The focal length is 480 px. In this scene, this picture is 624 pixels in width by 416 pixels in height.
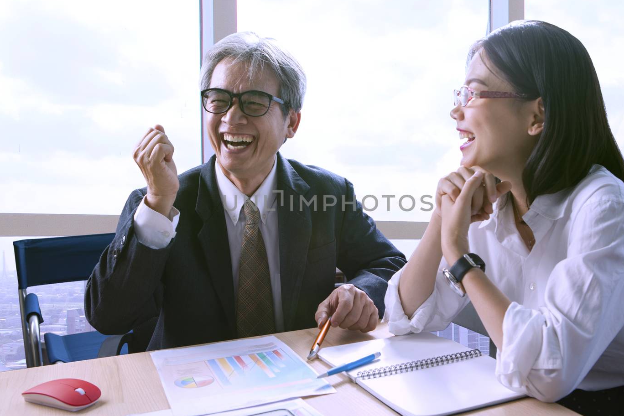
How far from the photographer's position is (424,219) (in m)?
2.83

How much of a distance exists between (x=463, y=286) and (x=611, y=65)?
2974 mm

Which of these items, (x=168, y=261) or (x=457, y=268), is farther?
(x=168, y=261)

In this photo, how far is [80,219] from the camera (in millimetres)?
2311

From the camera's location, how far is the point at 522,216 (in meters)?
1.17

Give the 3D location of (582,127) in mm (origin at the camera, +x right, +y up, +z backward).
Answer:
(638, 191, -1114)

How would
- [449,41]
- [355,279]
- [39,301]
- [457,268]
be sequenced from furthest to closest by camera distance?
1. [449,41]
2. [39,301]
3. [355,279]
4. [457,268]

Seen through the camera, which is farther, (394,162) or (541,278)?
(394,162)

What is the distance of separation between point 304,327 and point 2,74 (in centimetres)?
185

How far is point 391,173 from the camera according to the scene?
280 centimetres

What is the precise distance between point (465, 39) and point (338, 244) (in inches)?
75.8

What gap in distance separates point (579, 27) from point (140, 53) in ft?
8.96

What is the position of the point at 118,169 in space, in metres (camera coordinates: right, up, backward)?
(-0.95, 0.19, -2.41)

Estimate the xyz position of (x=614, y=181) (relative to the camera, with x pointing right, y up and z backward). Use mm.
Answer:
(668, 59, -1041)

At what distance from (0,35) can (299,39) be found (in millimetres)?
1411

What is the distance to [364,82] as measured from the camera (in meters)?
2.73

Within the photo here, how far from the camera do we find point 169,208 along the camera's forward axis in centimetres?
127

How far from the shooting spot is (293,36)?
2606mm

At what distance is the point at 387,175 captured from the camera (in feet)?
9.13

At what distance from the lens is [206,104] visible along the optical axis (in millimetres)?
1553

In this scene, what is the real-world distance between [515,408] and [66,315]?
218 cm

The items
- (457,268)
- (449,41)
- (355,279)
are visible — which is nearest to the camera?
(457,268)

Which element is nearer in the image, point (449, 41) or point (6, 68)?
point (6, 68)
